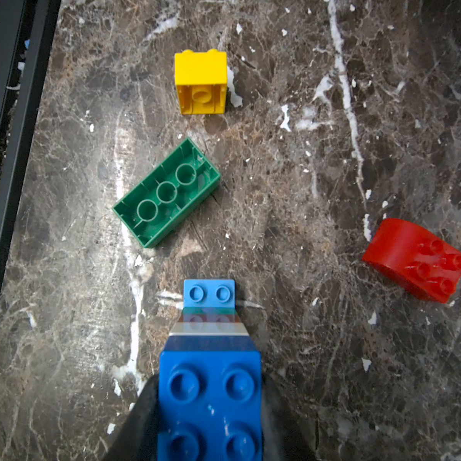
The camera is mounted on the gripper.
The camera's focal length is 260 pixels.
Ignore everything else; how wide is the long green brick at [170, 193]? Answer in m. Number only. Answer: 0.034
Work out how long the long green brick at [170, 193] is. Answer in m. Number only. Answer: 0.065
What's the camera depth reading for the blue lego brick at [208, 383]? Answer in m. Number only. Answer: 0.077
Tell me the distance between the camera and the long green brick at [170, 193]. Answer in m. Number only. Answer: 0.169
